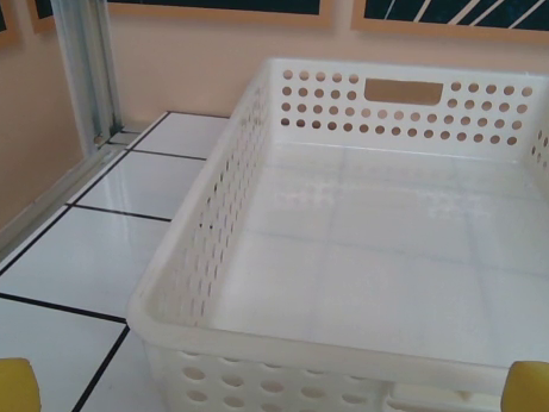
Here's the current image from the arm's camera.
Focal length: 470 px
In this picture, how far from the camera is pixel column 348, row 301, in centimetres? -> 28.1
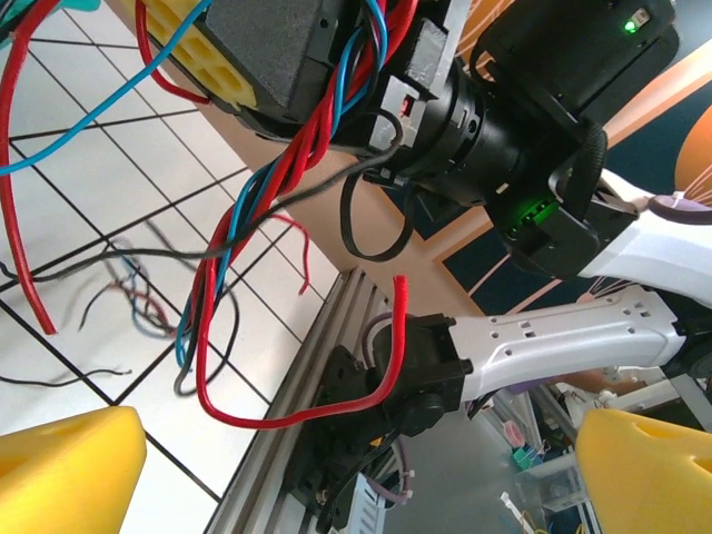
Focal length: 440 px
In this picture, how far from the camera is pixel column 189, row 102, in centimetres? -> 58.6
